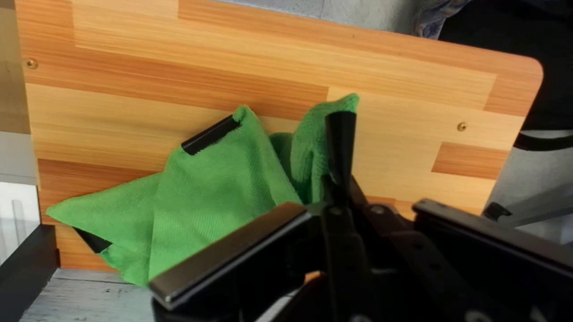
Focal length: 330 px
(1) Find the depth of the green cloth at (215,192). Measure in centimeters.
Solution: About 26.8cm.
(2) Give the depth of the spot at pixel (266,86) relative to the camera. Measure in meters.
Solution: I'd estimate 0.254m.
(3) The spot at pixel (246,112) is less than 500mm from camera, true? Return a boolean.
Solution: true
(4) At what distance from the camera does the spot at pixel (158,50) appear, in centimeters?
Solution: About 24.1cm from the camera.
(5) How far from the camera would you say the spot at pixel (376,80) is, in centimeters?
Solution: About 25.3cm from the camera.
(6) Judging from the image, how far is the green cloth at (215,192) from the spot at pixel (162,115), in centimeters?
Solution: They're about 7.5cm apart.
